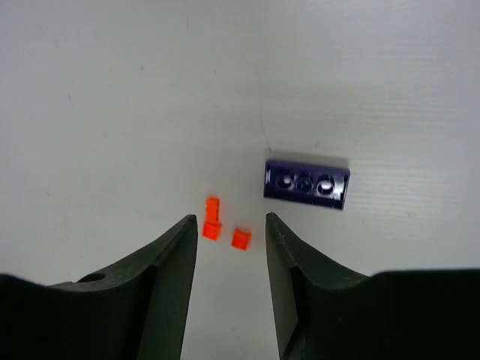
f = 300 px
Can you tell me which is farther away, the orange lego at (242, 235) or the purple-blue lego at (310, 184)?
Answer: the orange lego
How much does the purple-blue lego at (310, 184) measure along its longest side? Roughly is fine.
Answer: 6 cm
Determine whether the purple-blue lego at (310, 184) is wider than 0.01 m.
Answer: yes
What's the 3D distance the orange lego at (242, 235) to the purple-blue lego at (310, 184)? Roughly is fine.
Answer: 9 cm
